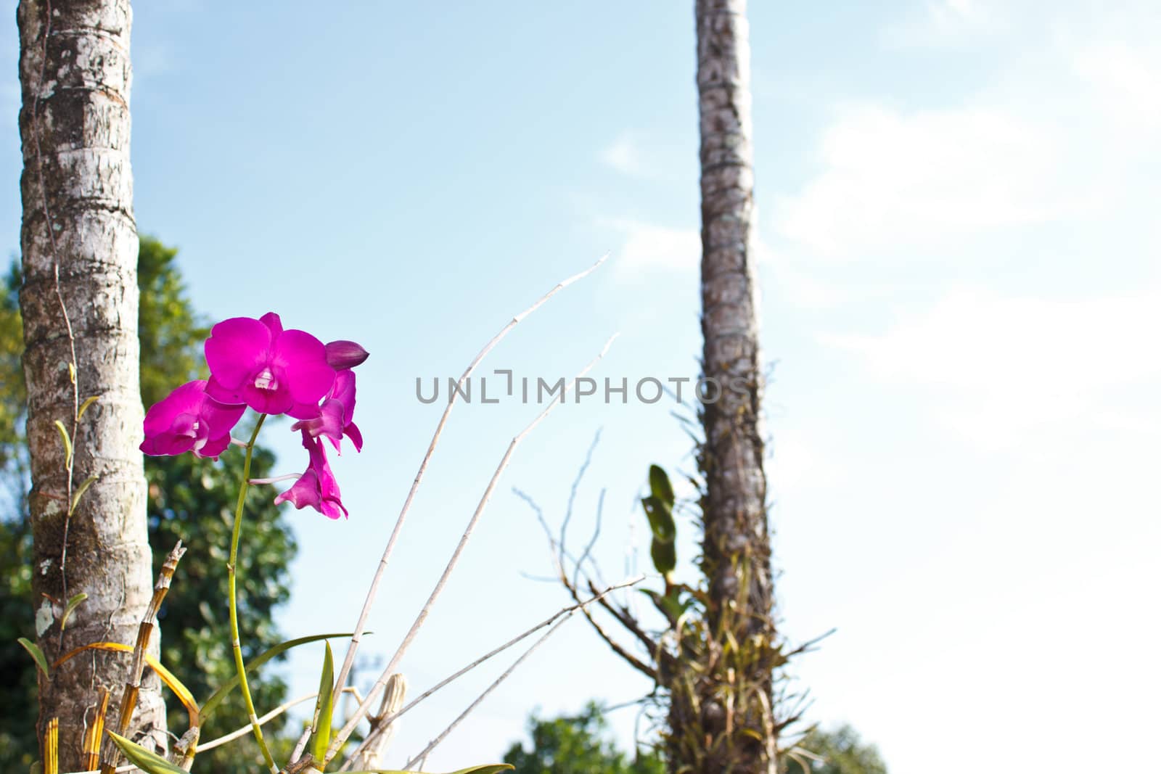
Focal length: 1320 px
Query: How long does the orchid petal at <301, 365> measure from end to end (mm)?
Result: About 40mm
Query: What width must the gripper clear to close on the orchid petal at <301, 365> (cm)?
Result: About 2.9cm
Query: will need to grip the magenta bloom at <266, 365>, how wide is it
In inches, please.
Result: About 2.7in
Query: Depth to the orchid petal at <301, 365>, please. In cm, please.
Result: About 69.3cm
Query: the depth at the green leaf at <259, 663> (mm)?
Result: About 704mm
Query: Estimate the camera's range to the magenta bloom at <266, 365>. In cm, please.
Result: About 69.3cm
